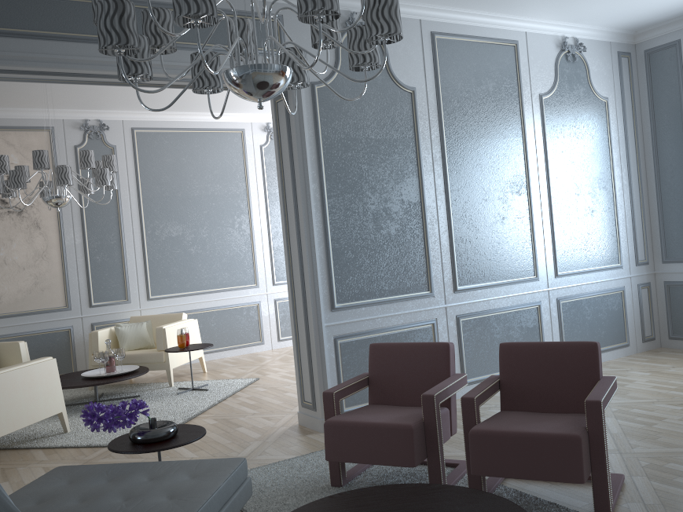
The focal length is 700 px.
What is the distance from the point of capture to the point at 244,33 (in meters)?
2.68

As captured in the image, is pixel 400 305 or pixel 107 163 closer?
pixel 400 305

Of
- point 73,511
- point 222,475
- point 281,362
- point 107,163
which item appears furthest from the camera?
point 281,362

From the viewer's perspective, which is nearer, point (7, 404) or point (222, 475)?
point (222, 475)

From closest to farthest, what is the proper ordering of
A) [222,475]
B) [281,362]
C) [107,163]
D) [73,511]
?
[73,511] → [222,475] → [107,163] → [281,362]

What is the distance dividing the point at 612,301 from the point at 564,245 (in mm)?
726

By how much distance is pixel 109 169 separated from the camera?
5.73 metres

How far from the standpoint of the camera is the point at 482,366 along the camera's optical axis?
16.4 ft

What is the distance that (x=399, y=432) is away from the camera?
9.84 feet

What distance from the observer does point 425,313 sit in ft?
15.6

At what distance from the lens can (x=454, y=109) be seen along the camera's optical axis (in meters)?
4.95

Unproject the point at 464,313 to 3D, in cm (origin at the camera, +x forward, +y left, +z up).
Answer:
(494, -88, -41)

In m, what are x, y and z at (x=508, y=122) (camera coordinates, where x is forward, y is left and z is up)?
(5.22, -1.26, 1.00)

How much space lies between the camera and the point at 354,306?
176 inches

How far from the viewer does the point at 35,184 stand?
6.90 m

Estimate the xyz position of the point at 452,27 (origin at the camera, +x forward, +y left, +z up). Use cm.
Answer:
(496, -79, 164)

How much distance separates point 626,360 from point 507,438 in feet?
11.0

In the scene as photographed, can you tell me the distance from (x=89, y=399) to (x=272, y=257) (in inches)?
110

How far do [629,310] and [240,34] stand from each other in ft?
14.6

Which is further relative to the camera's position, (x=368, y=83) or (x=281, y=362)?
(x=281, y=362)

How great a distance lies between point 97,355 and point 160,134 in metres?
2.73

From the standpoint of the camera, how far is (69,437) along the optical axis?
4781 millimetres

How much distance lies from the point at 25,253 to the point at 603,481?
5.89 meters
